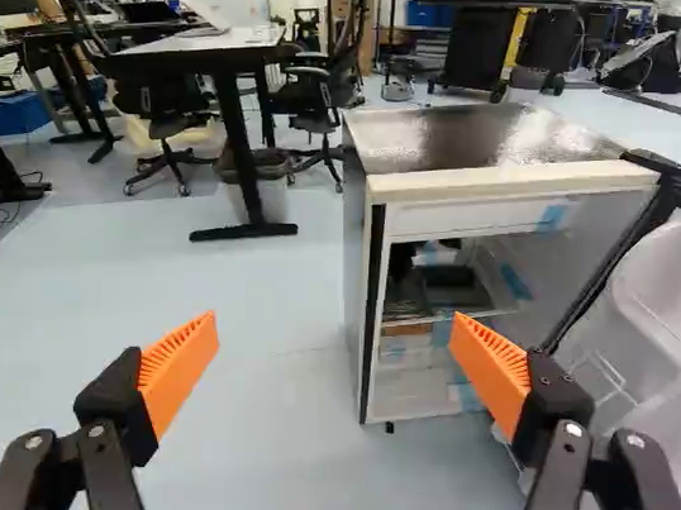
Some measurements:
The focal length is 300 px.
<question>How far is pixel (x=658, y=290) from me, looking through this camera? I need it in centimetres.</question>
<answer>It's 43.6 cm away.</answer>
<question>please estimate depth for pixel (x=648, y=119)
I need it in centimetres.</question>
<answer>The depth is 314.0 cm.</answer>
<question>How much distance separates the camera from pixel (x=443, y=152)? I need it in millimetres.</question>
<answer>Its depth is about 501 mm.</answer>
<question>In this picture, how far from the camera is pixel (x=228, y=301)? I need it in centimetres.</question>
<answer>Around 128.4 cm.</answer>
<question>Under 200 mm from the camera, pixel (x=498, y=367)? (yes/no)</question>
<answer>yes</answer>
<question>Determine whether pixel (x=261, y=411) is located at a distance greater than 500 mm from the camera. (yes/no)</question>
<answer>yes</answer>
